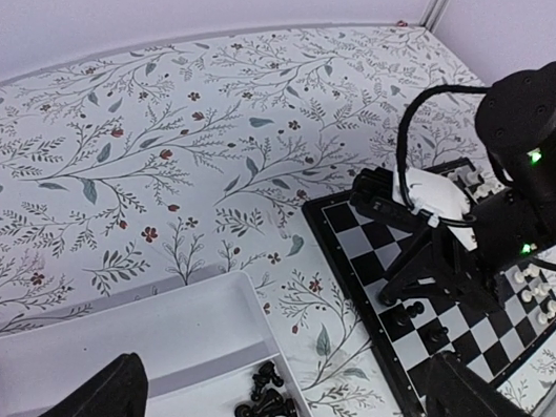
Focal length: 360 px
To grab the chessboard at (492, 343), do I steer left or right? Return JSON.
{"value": "right"}
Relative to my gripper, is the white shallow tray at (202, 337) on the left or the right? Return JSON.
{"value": "left"}
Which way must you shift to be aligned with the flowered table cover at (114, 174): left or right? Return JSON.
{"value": "left"}
